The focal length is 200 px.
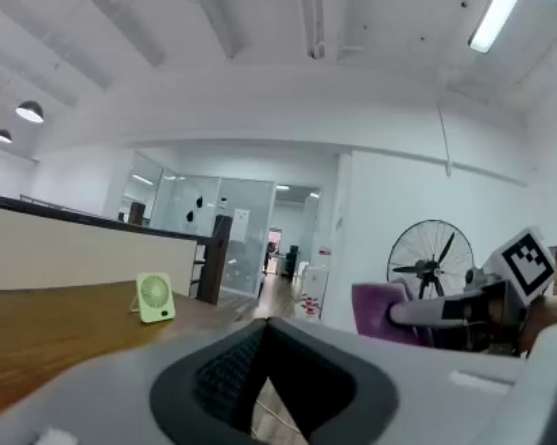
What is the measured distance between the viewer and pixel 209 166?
14.469 ft

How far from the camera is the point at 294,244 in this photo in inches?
188.38

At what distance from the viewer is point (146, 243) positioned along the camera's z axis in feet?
3.253

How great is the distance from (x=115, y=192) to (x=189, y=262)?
289.4cm

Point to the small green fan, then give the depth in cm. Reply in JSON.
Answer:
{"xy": [157, 295], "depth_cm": 61.1}

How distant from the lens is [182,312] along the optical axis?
0.715 meters

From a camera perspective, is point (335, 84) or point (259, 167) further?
point (259, 167)

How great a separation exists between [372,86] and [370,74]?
21.8 centimetres

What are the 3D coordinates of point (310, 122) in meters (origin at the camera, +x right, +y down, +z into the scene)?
(0.365, -1.109, 2.100)

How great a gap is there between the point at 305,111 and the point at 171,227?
12.657 feet

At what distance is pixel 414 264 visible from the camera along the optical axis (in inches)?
61.32

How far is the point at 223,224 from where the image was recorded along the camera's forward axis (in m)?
2.132

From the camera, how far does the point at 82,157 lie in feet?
9.965

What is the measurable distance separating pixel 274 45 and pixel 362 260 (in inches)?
114.43

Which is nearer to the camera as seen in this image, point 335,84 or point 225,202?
point 335,84

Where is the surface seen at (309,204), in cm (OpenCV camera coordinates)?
(67.5, -39.6, 437.8)

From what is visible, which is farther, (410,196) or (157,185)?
(157,185)

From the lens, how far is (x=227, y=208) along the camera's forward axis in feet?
14.051
